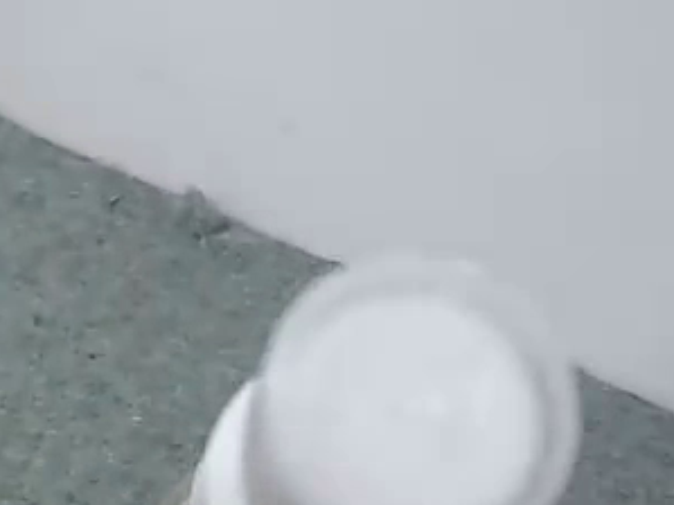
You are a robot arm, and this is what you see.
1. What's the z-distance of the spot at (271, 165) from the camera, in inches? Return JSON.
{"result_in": 19.1}
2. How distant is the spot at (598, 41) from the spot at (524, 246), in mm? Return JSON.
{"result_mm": 90}
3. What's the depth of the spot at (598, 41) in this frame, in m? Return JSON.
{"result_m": 0.373}
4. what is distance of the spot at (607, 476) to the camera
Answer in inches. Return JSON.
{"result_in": 15.2}
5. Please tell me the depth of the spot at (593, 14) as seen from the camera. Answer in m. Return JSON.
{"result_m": 0.371}
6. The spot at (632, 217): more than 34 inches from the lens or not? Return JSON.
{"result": false}
